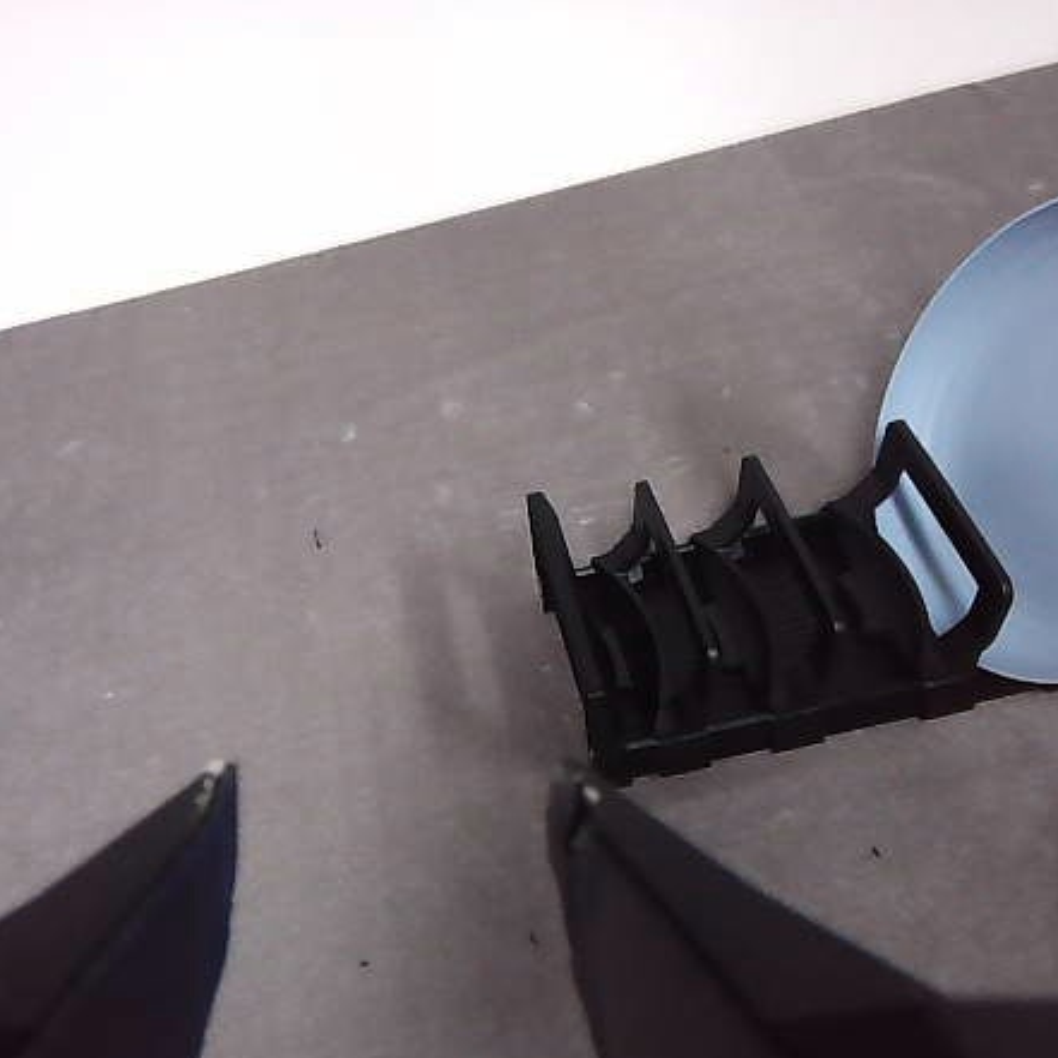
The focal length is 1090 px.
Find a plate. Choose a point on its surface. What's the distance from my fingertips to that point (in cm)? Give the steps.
Where the fingertips would meet: pixel (393, 797), depth ≈ 13.3 cm
Plate: pixel (1018, 373), depth ≈ 50.4 cm
Forward = object depth - fingertip depth = 50.4 - 13.3 = 37.1 cm
Right of the fingertips ≈ 28.7 cm
Down from the fingertips ≈ -12.1 cm
Straight-line distance = sqrt(forward^2 + right^2 + down^2) = sqrt(37.1^2 + 28.7^2 + (-12.1)^2) = 48.4 cm
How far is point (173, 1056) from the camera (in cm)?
10.5
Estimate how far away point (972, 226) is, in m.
0.70
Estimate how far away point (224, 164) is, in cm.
76.2
